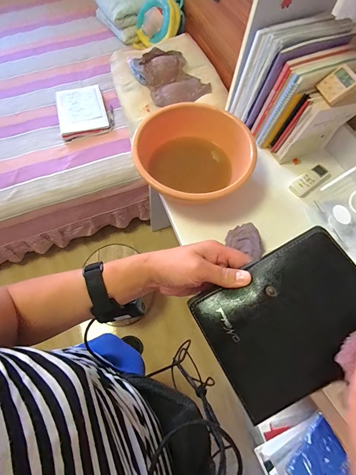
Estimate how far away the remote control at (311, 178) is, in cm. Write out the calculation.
Opposite edges: (293, 194), (325, 167)
True size parallel to the image plane ≈ 11.6 cm
Size in pixels = √((325 − 293)² + (194 − 167)²) = 42 px
Focal length ≈ 280 px
Depth = focal length × true size / size in pixels = 280 × 11.6 / 42 = 77.3 cm
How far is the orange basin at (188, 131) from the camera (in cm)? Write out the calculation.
Opposite edges: (131, 152), (257, 152)
True size parallel to the image plane ≈ 34.7 cm
Size in pixels = 257 − 131 = 126 px
Depth = focal length × true size / size in pixels = 280 × 34.7 / 126 = 77.1 cm
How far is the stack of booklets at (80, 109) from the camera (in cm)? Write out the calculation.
Opposite edges: (57, 117), (105, 105)
True size parallel to the image plane ≈ 23.3 cm
Size in pixels = √((105 − 57)² + (117 − 105)²) = 49 px
Depth = focal length × true size / size in pixels = 280 × 23.3 / 49 = 133.1 cm
